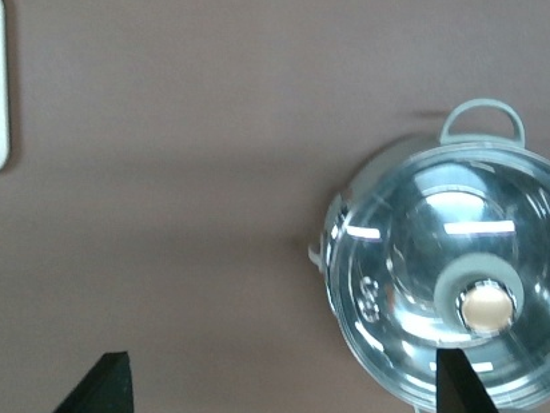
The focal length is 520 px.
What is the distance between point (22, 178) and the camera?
622 mm

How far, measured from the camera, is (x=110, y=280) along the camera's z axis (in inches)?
24.74

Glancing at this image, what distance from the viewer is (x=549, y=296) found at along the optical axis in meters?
0.489

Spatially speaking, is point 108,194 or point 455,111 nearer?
point 455,111

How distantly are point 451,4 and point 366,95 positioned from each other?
13.0cm

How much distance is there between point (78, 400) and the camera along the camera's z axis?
0.128m

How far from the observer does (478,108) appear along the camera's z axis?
1.732 ft

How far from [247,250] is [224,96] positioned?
174 millimetres

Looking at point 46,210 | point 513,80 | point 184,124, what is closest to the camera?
point 513,80

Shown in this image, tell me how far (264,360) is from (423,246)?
234mm

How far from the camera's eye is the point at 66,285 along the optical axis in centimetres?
63.8

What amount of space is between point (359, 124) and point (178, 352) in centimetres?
34.0

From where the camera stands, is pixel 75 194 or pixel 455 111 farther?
pixel 75 194

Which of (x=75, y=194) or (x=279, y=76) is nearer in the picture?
(x=279, y=76)

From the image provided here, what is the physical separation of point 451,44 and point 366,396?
0.407m

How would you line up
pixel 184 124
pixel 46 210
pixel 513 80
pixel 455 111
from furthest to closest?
pixel 46 210 → pixel 184 124 → pixel 513 80 → pixel 455 111

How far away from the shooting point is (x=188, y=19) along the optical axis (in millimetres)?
559

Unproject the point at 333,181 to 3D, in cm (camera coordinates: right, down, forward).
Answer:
(6.4, -2.8, 56.7)

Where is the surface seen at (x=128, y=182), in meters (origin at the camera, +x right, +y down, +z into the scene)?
(-0.165, -0.028, 0.603)

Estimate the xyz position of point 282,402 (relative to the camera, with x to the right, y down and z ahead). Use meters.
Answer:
(0.010, 0.230, 0.624)

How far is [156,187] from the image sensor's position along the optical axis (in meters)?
0.600

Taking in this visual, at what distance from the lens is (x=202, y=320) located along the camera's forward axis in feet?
2.034

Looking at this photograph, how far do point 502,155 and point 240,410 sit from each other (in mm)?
424
